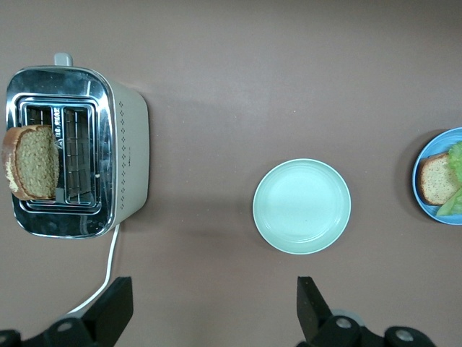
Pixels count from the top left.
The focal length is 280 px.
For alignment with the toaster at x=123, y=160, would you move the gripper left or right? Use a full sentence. Relative to the end effector, the toaster at x=123, y=160 falls on the left.
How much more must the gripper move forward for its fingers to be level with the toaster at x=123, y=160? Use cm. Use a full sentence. Counting only the direction the gripper points, the toaster at x=123, y=160 is ahead of the jaw tips by 27.6 centimeters.
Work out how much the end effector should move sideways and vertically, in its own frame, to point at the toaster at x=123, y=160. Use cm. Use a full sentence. Aligning the claw with the toaster at x=123, y=160 in the tool frame takes 16.1 centimeters to the left and 6.4 centimeters up.
